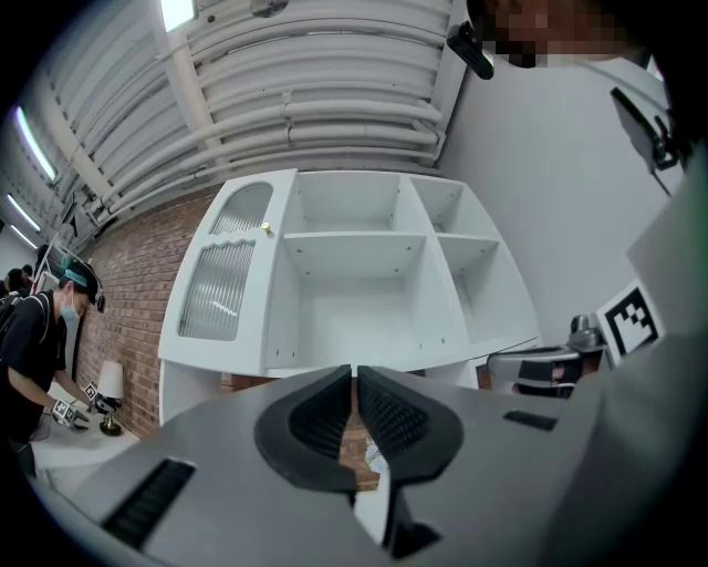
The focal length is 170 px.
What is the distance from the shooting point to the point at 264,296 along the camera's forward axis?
31.4 cm

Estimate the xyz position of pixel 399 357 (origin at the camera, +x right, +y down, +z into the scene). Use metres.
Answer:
(0.154, 0.247, 0.520)

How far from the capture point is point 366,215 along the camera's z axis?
2.424 ft

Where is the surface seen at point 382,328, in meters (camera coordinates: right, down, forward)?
(0.098, 0.156, 0.559)

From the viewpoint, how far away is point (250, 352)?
0.871 ft

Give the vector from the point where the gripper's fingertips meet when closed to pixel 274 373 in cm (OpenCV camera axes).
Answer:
(-15.4, 11.5, 16.1)

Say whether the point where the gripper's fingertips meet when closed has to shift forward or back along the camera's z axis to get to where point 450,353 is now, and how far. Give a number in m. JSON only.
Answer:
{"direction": "forward", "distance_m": 0.226}

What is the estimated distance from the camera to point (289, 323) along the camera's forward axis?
441 mm

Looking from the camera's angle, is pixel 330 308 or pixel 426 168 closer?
pixel 330 308

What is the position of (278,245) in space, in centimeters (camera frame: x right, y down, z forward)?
(-18.3, -9.2, 38.0)

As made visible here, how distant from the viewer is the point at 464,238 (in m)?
0.441

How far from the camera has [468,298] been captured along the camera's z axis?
0.621 m

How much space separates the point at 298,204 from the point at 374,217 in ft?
1.166

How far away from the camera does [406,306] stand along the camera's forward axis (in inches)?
23.43

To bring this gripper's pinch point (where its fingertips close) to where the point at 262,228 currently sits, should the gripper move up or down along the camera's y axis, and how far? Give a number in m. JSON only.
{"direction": "up", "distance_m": 0.185}

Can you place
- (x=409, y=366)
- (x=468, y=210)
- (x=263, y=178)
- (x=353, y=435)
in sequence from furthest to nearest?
(x=468, y=210), (x=263, y=178), (x=353, y=435), (x=409, y=366)

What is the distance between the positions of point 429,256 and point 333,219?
493mm

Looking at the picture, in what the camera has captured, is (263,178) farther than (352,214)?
No

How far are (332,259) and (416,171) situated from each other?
1.210m

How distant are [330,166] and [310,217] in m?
0.693

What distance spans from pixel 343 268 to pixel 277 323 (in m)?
0.288

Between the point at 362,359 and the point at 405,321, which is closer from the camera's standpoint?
the point at 362,359

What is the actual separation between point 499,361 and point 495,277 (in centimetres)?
49.1

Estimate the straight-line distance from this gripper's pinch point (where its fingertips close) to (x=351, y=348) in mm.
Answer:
447

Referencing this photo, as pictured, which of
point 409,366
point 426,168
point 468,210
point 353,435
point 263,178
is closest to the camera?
point 409,366

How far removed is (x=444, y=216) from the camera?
73.6cm

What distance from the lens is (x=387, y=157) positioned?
1.144 meters
